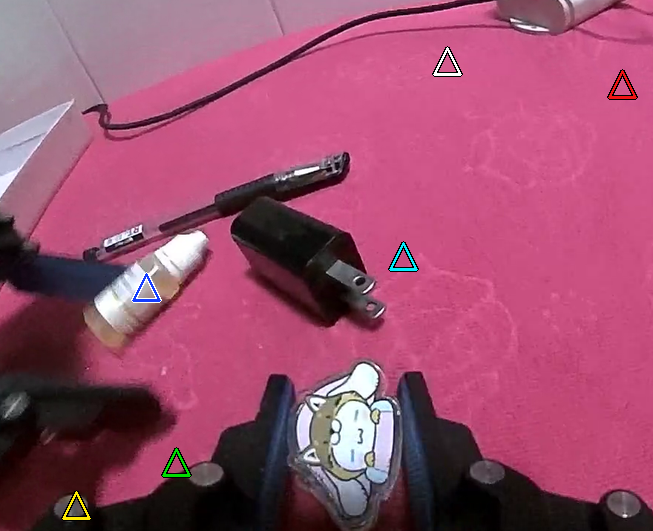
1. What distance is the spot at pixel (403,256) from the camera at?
16.1 cm.
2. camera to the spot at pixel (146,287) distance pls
16.9 cm.
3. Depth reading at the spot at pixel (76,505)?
6.6 cm.
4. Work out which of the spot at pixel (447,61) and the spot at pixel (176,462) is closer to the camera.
The spot at pixel (176,462).
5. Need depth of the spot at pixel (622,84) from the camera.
18.5 cm.
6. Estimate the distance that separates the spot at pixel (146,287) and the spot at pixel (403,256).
9.9 cm.
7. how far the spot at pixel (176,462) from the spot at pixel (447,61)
24.6 cm.
